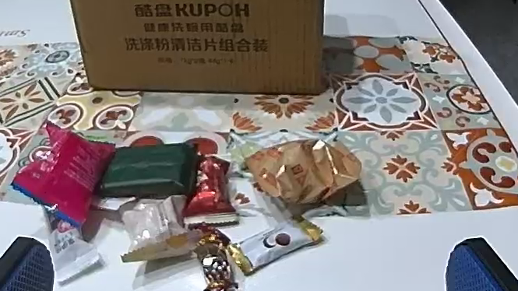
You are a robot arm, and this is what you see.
Suppose a sheet of paper hides the photo's left half. Would most of the dark green packet at pixel <149, 170> be hidden?
Options: no | yes
yes
To get the pink-red packet at pixel <63, 165> sliding toward the gold-wrapped packet at pixel <301, 170>, which side of it do I hit, right or left, camera view?
Options: left | right
left
Held at the same distance in front of a wrist camera, which would block more of the view, the gold-wrapped packet at pixel <301, 170> or the open cardboard box at pixel <200, 1>?
Options: the open cardboard box | the gold-wrapped packet
the open cardboard box
Turn this photo 90° to the right: does the small red candy at pixel <211, 193> end up above or below the gold-wrapped packet at pixel <301, 170>?
Options: below | above
above
Would a robot be mistaken if it reported that the pink-red packet at pixel <63, 165> appears right of the small red candy at pixel <211, 193> in the camera image?
Options: yes | no
yes
